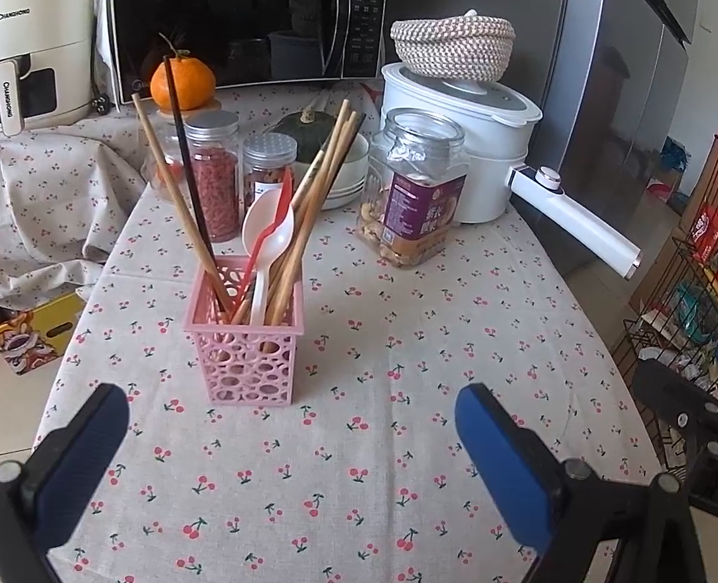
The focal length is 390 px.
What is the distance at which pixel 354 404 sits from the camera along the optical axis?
1.044 feet

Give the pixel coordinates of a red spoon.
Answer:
(284, 196)

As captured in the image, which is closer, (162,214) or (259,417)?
(259,417)

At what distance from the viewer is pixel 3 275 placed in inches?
17.72

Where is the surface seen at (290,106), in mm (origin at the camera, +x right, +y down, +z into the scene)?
(-114, -332, 634)

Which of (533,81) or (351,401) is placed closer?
(351,401)

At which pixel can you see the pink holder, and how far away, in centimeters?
(244,340), 24.2 centimeters

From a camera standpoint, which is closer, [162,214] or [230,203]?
[230,203]

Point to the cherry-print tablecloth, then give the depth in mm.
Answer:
(339, 513), 247 mm

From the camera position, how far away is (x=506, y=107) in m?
0.447

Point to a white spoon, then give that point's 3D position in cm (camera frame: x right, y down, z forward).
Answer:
[269, 242], at (-6.0, -3.4, 25.8)

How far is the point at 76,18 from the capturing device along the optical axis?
359mm

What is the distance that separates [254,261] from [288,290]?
0.032m

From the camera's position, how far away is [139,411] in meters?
0.269

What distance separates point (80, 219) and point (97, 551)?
0.527 metres

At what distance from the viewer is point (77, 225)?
509 mm

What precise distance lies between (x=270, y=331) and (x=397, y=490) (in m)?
0.157

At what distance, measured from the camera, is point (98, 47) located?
0.426 meters

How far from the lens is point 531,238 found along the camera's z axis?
0.552 meters

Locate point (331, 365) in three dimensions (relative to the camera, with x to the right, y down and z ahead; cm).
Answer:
(-2.4, 6.6, 34.2)

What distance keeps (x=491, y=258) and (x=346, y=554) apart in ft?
1.294
